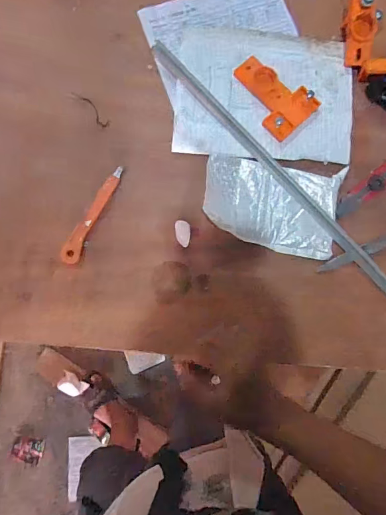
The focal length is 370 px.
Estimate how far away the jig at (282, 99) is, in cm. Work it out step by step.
Edges: (244, 61), (302, 124)
Physical size across the line of sight ≈ 11.7 cm
Size in the image = √((302 - 244)² + (124 - 61)²) = 86 px
Distance = focal length × physical size / size in the image = 370 × 11.7 / 86 = 50.3 cm
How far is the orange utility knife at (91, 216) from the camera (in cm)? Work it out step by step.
Edges: (117, 166), (67, 265)
Physical size across the line of sight ≈ 14.5 cm
Size in the image = √((117 - 67)² + (265 - 166)²) = 111 px
Distance = focal length × physical size / size in the image = 370 × 14.5 / 111 = 48.3 cm
